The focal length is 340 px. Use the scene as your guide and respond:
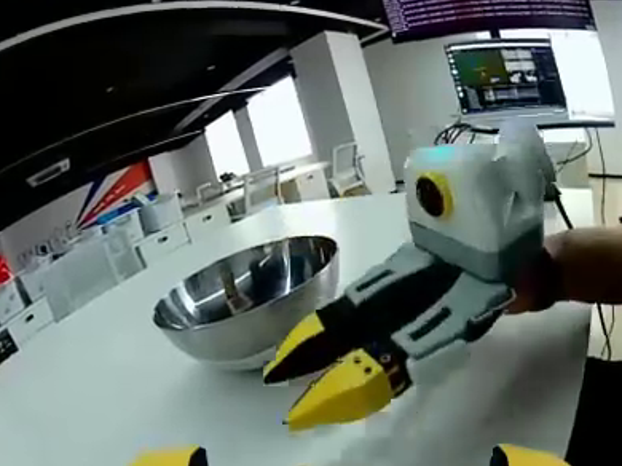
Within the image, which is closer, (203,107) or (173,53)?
(173,53)

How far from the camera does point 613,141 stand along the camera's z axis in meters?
2.70

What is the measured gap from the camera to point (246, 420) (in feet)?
0.81

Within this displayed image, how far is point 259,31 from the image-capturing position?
11.805 feet

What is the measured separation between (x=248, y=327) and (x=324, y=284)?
7.3 centimetres

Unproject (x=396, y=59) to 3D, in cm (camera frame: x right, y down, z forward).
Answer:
(115.2, -260.2, 440.1)

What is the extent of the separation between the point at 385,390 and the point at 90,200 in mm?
8434

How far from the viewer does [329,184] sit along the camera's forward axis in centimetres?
358.1

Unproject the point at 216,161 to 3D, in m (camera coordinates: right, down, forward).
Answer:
(-1.885, -1.442, 6.435)

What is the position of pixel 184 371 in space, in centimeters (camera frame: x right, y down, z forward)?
(-15.5, 15.6, 35.6)

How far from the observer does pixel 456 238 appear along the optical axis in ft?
0.55

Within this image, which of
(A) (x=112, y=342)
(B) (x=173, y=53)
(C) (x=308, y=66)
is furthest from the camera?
(C) (x=308, y=66)

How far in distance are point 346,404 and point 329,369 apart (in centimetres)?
2.1

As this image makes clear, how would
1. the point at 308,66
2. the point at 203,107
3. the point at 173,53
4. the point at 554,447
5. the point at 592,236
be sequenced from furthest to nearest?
1. the point at 203,107
2. the point at 308,66
3. the point at 173,53
4. the point at 592,236
5. the point at 554,447

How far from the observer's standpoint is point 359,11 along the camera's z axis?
382.1cm

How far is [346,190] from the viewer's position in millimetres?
3628

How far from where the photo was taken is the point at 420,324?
0.16 meters

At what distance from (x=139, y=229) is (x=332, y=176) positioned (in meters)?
2.09

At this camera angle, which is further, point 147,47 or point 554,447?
point 147,47

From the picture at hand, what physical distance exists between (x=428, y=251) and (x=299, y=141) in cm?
549.9

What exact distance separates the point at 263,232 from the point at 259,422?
746 millimetres

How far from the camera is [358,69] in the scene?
4297 mm

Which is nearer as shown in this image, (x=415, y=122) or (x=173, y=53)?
(x=173, y=53)
